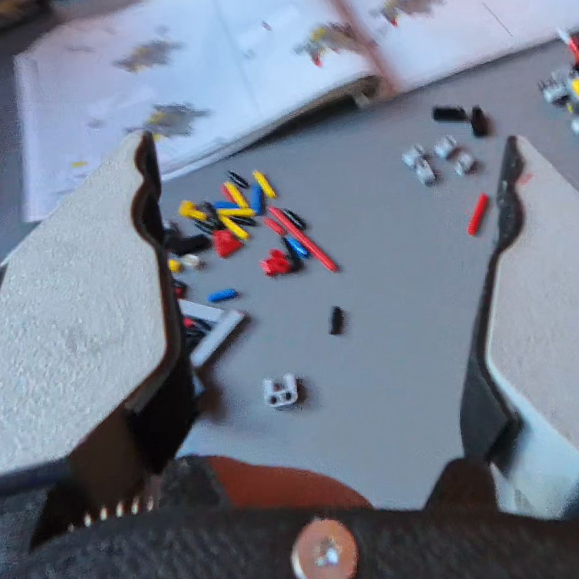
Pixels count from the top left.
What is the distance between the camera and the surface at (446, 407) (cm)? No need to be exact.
30
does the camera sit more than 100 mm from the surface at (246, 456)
Yes
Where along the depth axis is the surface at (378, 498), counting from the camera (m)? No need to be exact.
0.29
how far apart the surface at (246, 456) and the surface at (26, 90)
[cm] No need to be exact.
35
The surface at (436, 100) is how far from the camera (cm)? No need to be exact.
38
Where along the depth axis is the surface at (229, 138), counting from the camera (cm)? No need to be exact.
38
